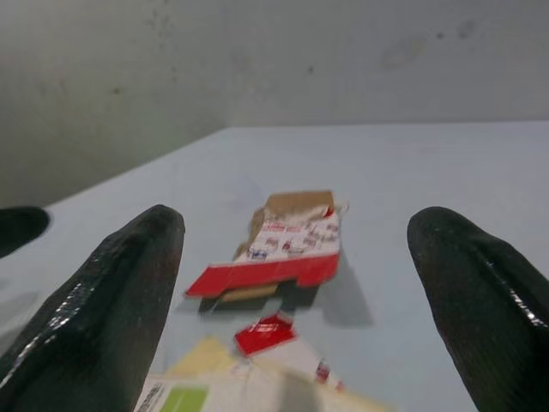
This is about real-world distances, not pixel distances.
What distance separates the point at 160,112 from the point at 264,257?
78.8cm

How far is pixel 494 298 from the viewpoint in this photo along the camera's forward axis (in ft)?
0.21

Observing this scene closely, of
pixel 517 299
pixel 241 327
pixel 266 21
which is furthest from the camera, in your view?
pixel 266 21

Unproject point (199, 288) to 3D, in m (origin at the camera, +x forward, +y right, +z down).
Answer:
(0.252, -0.052, 0.062)

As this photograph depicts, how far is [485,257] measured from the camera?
0.07 m

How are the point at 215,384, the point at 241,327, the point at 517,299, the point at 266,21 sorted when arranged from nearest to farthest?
the point at 517,299, the point at 215,384, the point at 241,327, the point at 266,21

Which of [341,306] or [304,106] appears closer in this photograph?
[341,306]

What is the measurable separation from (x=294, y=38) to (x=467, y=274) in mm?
859

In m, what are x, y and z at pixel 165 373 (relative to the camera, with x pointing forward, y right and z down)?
(0.183, -0.056, 0.090)

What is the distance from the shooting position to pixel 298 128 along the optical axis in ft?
2.82

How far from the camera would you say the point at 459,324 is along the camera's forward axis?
0.08 meters

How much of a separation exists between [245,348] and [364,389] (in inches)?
2.57

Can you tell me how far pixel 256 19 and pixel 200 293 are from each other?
0.77 metres

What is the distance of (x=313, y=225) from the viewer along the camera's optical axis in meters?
0.34

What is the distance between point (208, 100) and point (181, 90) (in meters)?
0.08

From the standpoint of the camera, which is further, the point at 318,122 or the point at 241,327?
the point at 318,122

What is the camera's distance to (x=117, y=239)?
75mm

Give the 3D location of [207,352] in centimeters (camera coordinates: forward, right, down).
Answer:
(19.6, -3.6, 8.4)

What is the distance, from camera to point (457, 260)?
3.01 inches

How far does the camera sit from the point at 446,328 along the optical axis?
0.271 ft

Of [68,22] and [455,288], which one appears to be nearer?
[455,288]

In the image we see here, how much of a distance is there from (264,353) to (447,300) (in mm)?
126

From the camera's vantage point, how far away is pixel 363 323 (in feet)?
0.73
